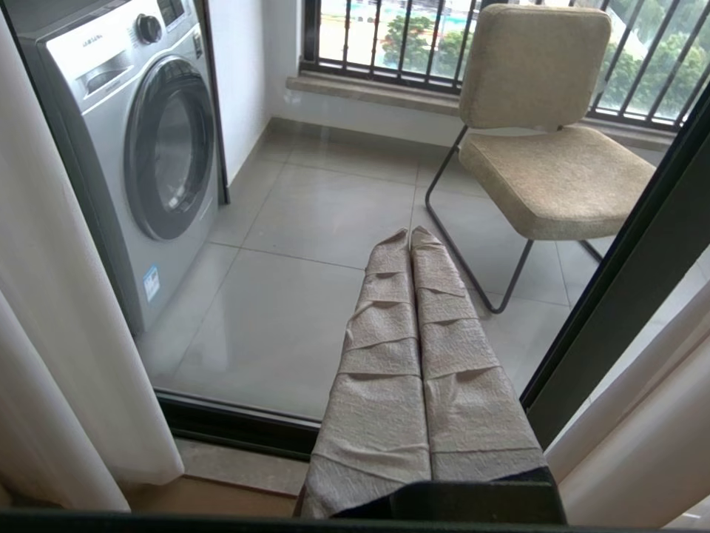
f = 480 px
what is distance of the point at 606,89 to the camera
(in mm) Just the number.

1162

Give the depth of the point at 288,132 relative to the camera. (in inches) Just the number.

55

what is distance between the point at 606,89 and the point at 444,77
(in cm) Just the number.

41

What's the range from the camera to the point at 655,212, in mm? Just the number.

384

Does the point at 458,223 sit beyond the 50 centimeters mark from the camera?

Yes.

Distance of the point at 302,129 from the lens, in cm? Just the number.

139

